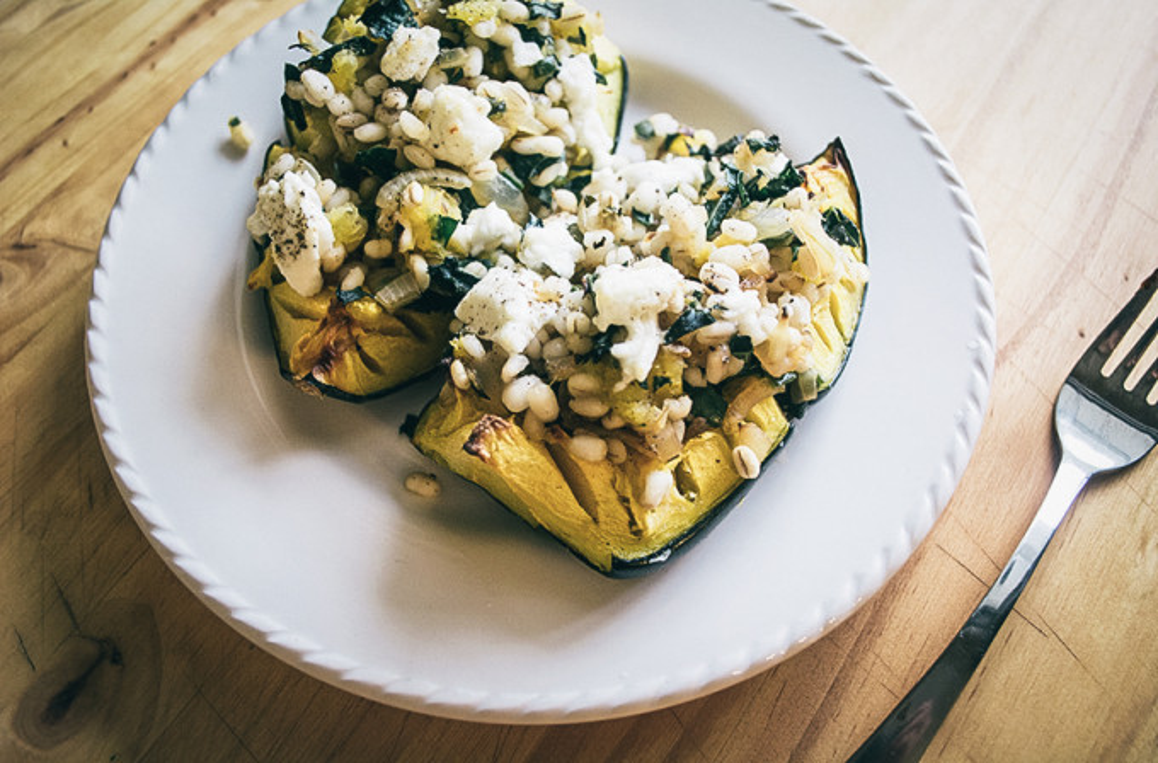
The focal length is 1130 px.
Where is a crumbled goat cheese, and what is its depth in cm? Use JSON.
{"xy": [293, 229], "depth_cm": 31.1}
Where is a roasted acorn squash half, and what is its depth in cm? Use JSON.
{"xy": [680, 476], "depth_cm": 30.4}
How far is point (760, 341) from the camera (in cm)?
29.8
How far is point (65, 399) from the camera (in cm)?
35.6
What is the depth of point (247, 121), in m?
0.38
